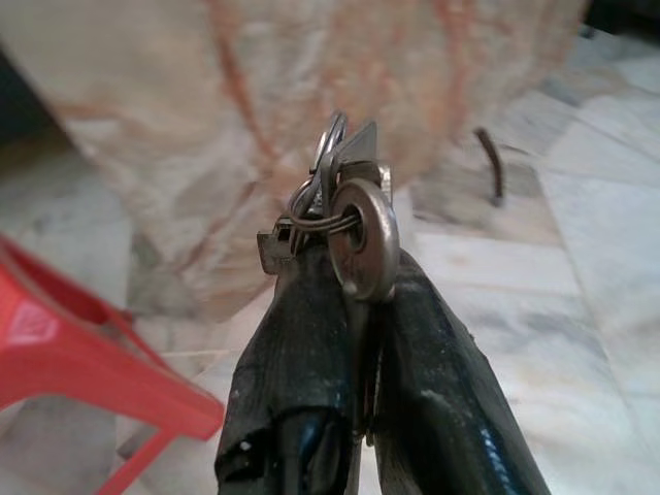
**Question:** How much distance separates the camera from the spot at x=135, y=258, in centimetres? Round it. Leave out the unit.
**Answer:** 97

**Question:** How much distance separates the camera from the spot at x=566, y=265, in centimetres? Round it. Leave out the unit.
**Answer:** 88

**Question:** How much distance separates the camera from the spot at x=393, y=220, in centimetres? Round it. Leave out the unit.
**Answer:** 7

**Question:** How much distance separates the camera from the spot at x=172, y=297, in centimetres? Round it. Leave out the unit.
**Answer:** 91

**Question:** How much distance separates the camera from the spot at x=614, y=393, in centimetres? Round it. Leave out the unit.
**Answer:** 74

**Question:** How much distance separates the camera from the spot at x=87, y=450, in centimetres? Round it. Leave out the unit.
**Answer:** 78

